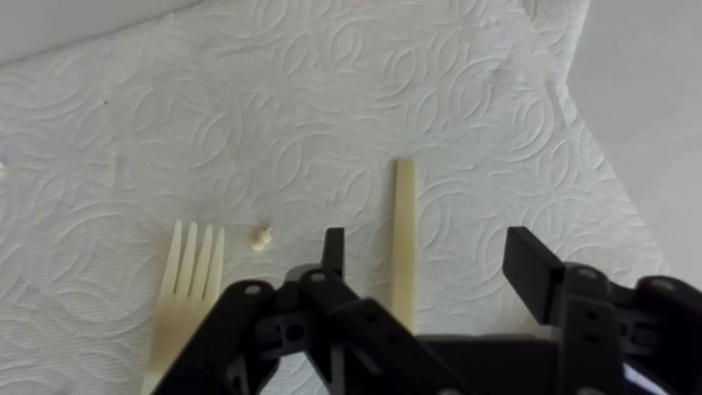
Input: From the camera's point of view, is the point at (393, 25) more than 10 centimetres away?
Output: yes
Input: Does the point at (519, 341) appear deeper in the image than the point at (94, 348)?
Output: no
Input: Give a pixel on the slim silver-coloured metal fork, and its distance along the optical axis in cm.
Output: The camera can't see the slim silver-coloured metal fork from here.
